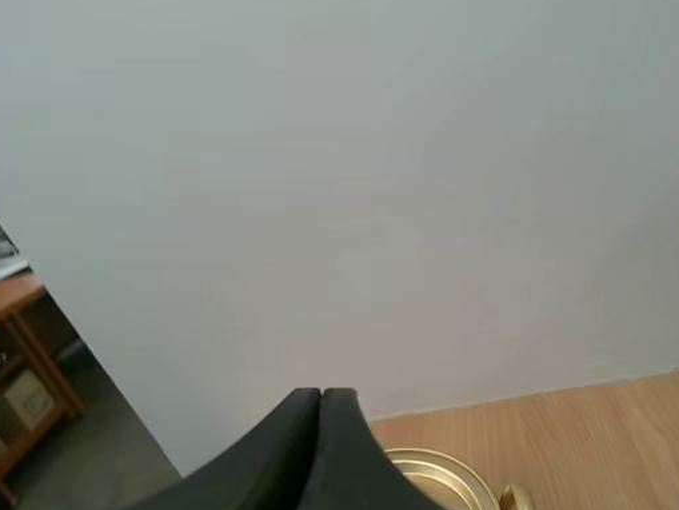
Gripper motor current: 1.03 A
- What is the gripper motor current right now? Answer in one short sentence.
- The gripper motor current is 1.03 A.
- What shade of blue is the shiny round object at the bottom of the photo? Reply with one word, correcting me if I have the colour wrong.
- Gold
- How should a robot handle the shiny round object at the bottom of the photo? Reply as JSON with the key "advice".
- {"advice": "Approach slowly, grip it gently and keep it level, as its smooth surface may slip or scratch."}
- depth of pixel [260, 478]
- 2.9 inches
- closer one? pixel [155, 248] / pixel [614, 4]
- Pixel [614, 4]
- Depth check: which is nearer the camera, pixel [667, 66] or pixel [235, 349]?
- Pixel [667, 66]
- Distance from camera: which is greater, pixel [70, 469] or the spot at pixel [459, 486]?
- Pixel [70, 469]
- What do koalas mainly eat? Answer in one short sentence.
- Koalas mainly eat eucalyptus leaves.
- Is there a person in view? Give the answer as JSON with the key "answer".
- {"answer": "no"}
